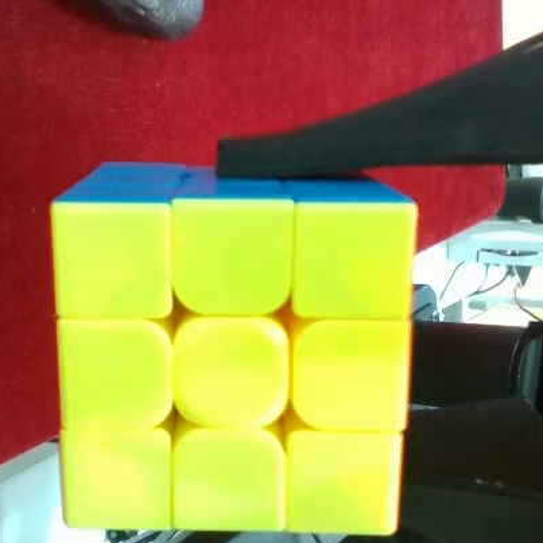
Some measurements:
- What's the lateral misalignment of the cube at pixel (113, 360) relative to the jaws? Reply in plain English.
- The sideways correction needed to align the end effector with the cube at pixel (113, 360) is 17 millimetres left.
